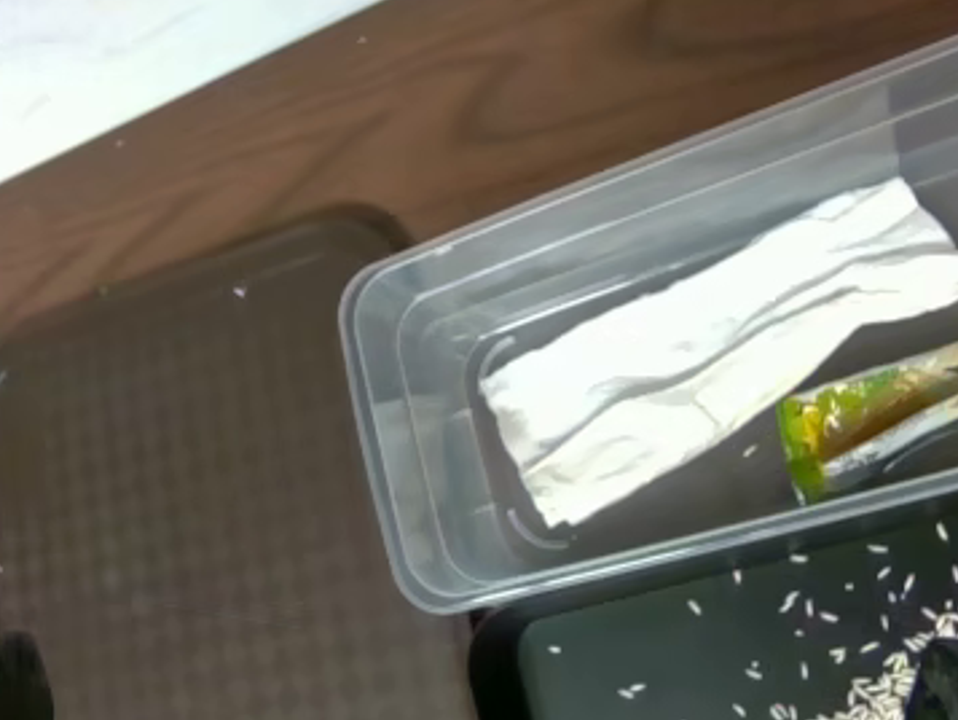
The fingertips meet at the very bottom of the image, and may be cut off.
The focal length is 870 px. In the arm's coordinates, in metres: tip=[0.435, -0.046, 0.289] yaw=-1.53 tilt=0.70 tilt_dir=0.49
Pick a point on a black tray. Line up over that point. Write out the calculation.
Black tray: at (586, 640)
Spot straight below the gripper: (711, 602)
Gap right in the image ≈ -0.054 m
Gap up in the image ≈ -0.018 m
Image right, in the arm's axes = (cos(yaw), sin(yaw)) = (cos(-1.53), sin(-1.53)) = (0.041, -0.999)
Image up, in the arm's axes = (-sin(yaw), cos(yaw)) = (0.999, 0.041)
Move = gap right × image right + gap up × image up = -0.054 × (0.041, -0.999) + (-0.018) × (0.999, 0.041) = (-0.020, 0.053) m
Goal = tip + move = (0.435, -0.046) + (-0.020, 0.053) = (0.415, 0.007) m
Length of the move = √((-0.020)² + 0.053²) = 0.057 m
Lined up to begin with (within 0.02 m)? 0.057 ≥ 0.02, so no
